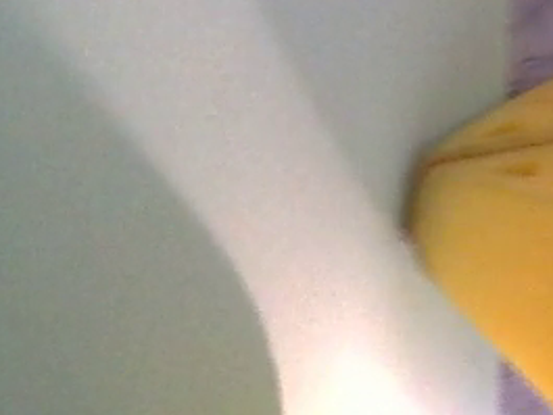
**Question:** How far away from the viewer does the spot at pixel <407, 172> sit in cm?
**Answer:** 11 cm.

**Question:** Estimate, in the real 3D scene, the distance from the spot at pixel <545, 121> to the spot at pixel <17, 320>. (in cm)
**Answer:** 7 cm.

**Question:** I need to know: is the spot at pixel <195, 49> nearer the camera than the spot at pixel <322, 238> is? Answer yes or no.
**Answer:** Yes.

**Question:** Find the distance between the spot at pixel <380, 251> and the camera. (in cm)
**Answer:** 12 cm.

